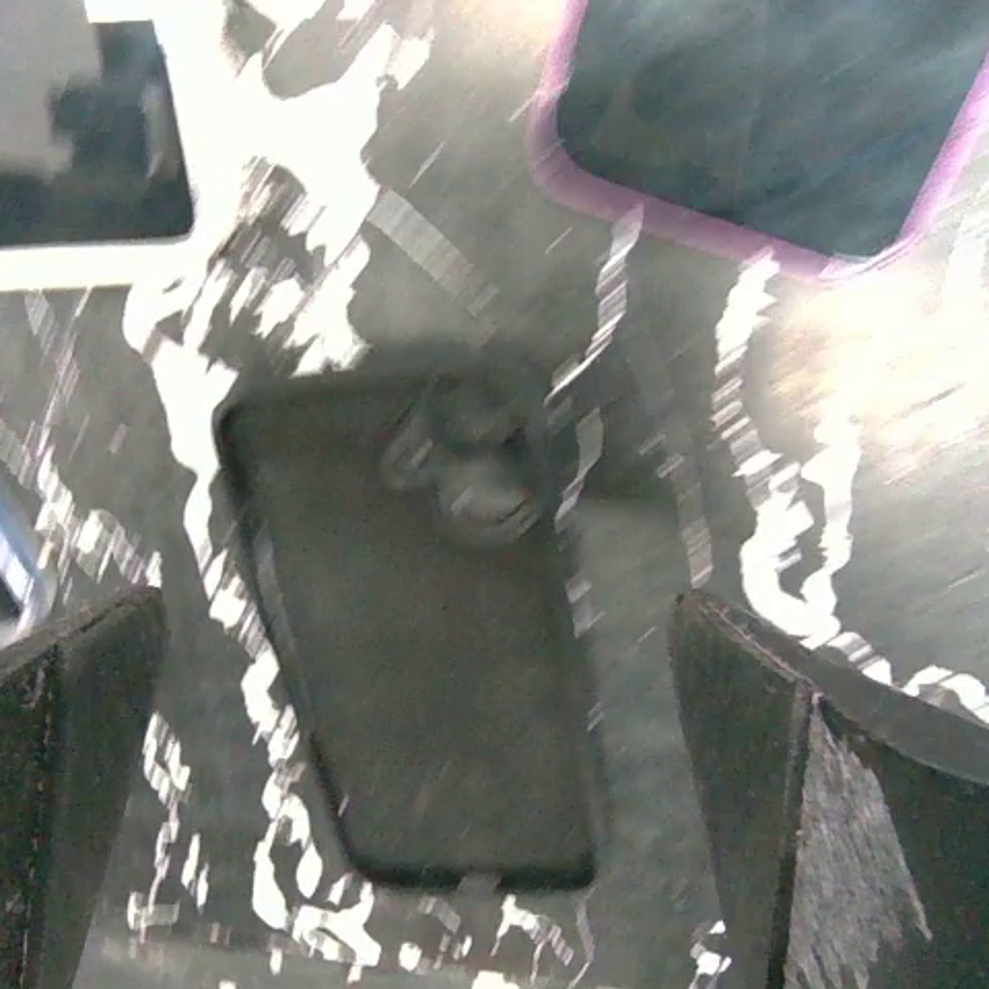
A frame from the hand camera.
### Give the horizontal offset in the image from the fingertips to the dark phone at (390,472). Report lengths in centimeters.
left 0.8

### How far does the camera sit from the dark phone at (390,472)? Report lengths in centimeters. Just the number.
20.5

